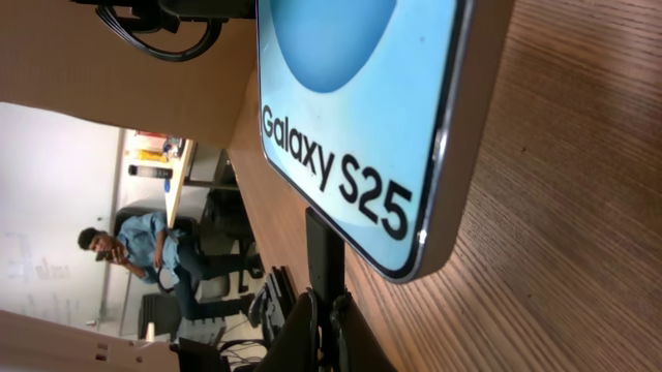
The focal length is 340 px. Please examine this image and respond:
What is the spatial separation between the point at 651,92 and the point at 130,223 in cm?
279.1

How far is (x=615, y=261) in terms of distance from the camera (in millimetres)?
159

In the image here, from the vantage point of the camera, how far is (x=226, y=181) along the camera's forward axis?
7.684ft

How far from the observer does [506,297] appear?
0.20 m

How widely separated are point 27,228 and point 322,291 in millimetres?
3045

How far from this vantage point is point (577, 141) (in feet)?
0.58

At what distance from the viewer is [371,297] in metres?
0.30

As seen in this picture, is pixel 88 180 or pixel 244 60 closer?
pixel 244 60

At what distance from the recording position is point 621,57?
164mm

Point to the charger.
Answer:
(322, 253)

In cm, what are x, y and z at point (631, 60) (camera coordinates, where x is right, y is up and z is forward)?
(14.6, 6.0, 16.0)

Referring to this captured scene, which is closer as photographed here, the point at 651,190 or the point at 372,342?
the point at 372,342

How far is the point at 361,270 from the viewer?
320mm

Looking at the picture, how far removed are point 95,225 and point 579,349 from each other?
293.1 centimetres

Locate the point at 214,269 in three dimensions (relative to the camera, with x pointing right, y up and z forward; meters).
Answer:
(-0.787, -0.584, 2.328)

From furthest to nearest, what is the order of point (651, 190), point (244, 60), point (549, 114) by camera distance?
point (244, 60), point (549, 114), point (651, 190)

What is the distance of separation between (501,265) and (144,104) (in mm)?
654

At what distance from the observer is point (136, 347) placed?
0.918 feet

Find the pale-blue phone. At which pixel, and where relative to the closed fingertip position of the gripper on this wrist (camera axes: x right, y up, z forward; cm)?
(352, 93), offset (0.4, 5.1, -3.6)
